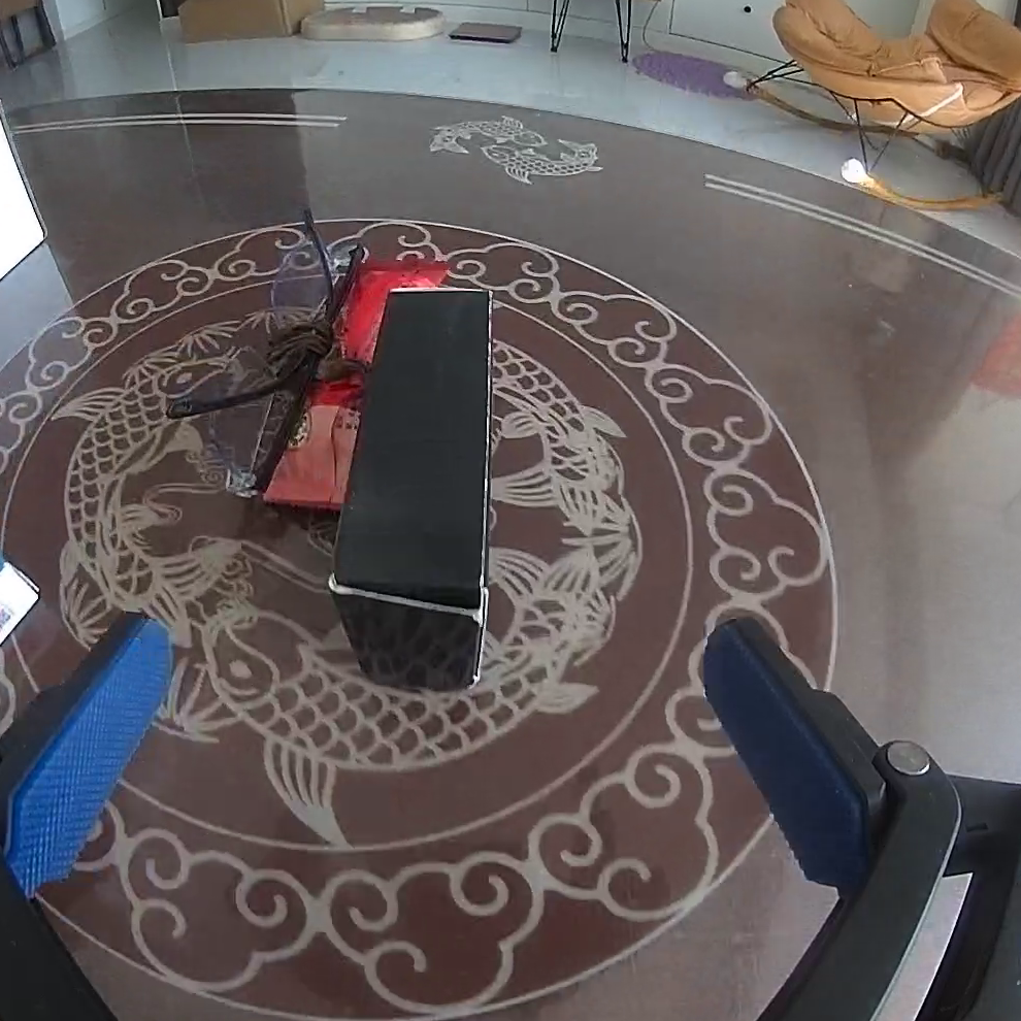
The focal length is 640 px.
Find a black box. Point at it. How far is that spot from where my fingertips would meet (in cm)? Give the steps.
Where the fingertips would meet: pixel (439, 612), depth ~ 12.9 cm
Black box: pixel (408, 577), depth ~ 12.6 cm
Forward = object depth - fingertip depth = 12.6 - 12.9 = -0.3 cm
Right of the fingertips ~ -0.6 cm
Down from the fingertips ~ -0.8 cm
Total distance = sqrt(forward**2 + right**2 + down**2) = sqrt((-0.3)**2 + (-0.6)**2 + (-0.8)**2) = 1.0 cm
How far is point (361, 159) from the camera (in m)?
0.371
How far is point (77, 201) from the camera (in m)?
0.369
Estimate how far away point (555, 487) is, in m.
0.211
